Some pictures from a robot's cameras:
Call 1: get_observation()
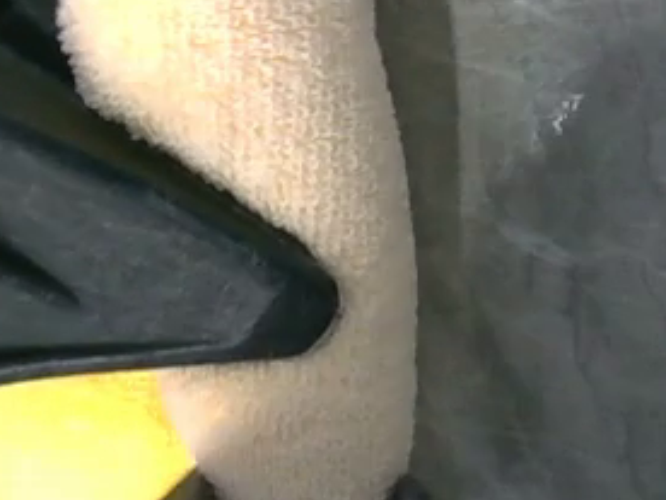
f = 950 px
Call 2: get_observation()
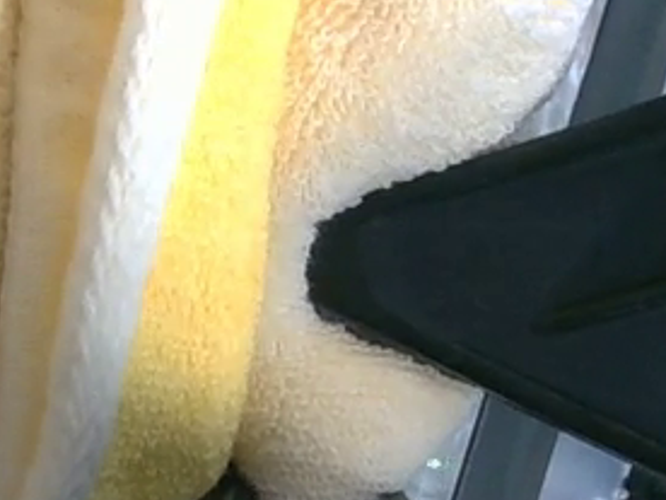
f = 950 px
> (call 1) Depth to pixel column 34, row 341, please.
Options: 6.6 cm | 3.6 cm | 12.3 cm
12.3 cm
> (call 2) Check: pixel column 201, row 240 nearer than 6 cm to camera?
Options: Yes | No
No
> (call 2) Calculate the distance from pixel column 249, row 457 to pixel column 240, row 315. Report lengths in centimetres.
2.2 cm
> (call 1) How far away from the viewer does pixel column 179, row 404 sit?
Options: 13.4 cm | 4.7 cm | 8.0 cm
13.4 cm
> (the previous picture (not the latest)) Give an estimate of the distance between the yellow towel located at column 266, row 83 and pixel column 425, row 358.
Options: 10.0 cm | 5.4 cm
5.4 cm
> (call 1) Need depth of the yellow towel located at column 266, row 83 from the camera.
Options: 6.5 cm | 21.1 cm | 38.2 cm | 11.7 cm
11.7 cm
